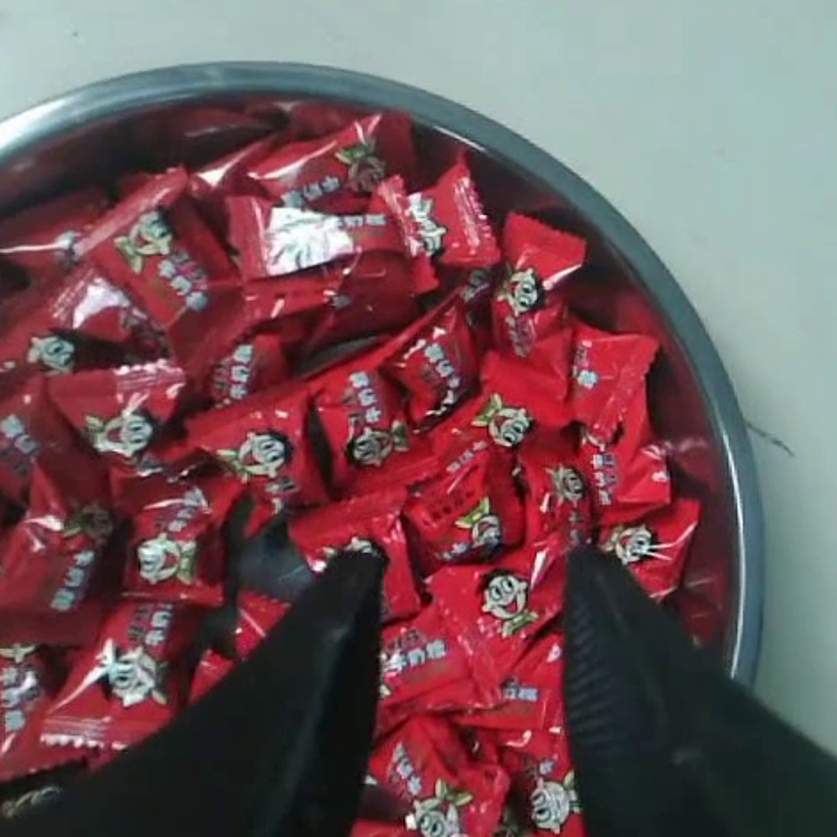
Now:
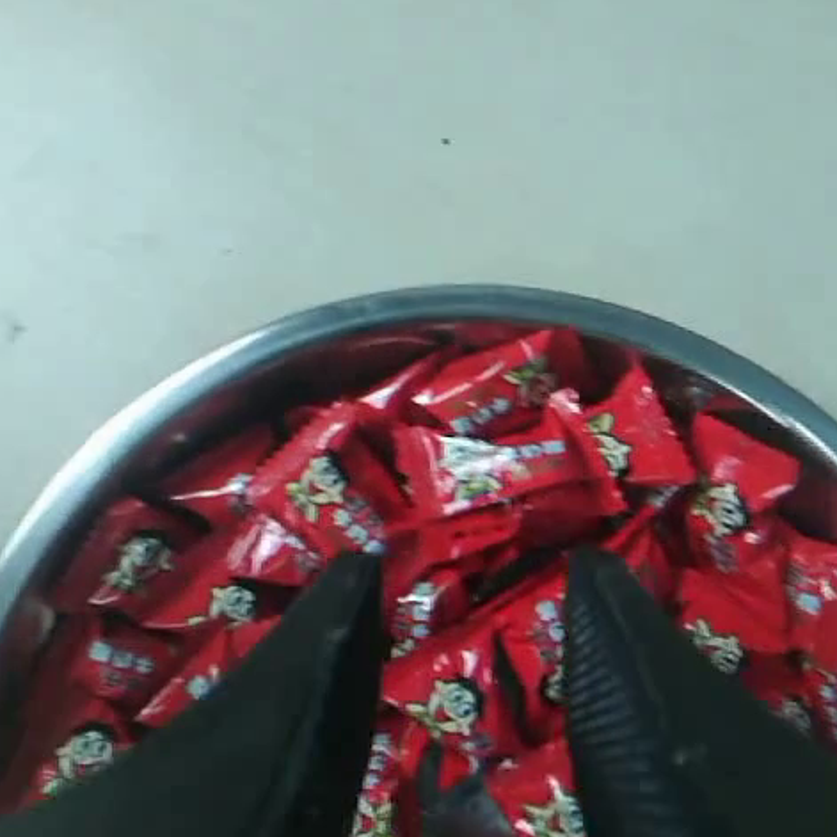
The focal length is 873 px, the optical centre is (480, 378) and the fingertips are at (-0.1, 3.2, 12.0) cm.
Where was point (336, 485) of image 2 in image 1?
[163, 237]
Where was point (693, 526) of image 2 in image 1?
[497, 313]
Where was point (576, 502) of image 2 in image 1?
[391, 274]
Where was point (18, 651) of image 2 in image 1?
out of view
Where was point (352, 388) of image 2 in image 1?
[189, 164]
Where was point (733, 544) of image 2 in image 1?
[527, 322]
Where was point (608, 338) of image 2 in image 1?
[439, 129]
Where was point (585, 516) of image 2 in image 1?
[399, 290]
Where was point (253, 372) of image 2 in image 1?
[88, 124]
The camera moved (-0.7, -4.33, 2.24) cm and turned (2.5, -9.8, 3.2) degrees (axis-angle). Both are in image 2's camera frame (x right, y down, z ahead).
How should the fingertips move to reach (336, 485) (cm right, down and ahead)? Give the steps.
In image 1: (163, 237)
Lens distortion: small
With the camera's turn undone = (163, 237) rotated by (-2.5, 9.8, -3.2) degrees = (319, 294)
Shift in y = 294 - 485 = -191 px
Pixels from centre = 294 - 378 = -84 px
Depth = (focal length * move down - pixels from centre * move ahead) / shift = (873 * (-4.33) - (-84) * 2.24) / (-191) = (-3780.09 - (-188.16)) / (-191) = -3591.93 / (-191) = 18.8 cm
Right of the camera = (x - centre x) * depth / focal length = (336 - 480) * 18.8 / 873 = -3.1 cm
Down from the camera = (y - centre y) * depth / focal length = (485 - 378) * 18.8 / 873 = 2.3 cm
From the fingertips = (right, down, depth) - fingertips = (-3.1, 2.3, 18.8) - (-0.1, 3.2, 12.0) = (-3.0, -0.9, 6.8) cm
If I closed now, would that point be between the fingertips? no
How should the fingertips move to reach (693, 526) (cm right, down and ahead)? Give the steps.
In image 1: (497, 313)
Lens distortion: small
With the camera's turn undone = (497, 313) rotated by (-2.5, 9.8, -3.2) degrees = (645, 345)
Shift in y = 345 - 526 = -181 px
Pixels from centre = 345 - 378 = -33 px
Depth = (focal length * move down - pixels from centre * move ahead) / shift = (873 * (-4.33) - (-33) * 2.24) / (-181) = (-3780.09 - (-73.92)) / (-181) = -3706.17 / (-181) = 20.5 cm
Right of the camera = (x - centre x) * depth / focal length = (693 - 480) * 20.5 / 873 = 5.0 cm
Down from the camera = (y - centre y) * depth / focal length = (526 - 378) * 20.5 / 873 = 3.5 cm
From the fingertips = (right, down, depth) - fingertips = (5.0, 3.5, 20.5) - (-0.1, 3.2, 12.0) = (5.1, 0.3, 8.5) cm
If I closed now, would that point be between the fingertips? no
